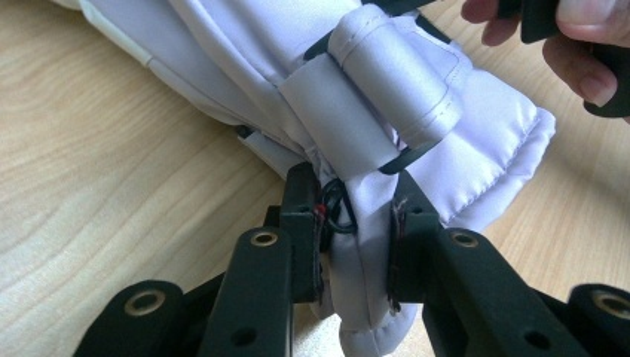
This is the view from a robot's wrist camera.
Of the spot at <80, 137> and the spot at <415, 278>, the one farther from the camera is the spot at <80, 137>.
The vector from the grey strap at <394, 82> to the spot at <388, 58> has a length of 0.5 centimetres.
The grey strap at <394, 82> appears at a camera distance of 6.6 centimetres.
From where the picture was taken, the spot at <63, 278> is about 9.9 centimetres away.
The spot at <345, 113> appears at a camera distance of 7.2 centimetres.
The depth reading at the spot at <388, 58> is 6.5 centimetres.
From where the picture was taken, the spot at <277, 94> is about 7.9 centimetres away.
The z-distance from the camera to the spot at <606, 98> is 14.1 centimetres.
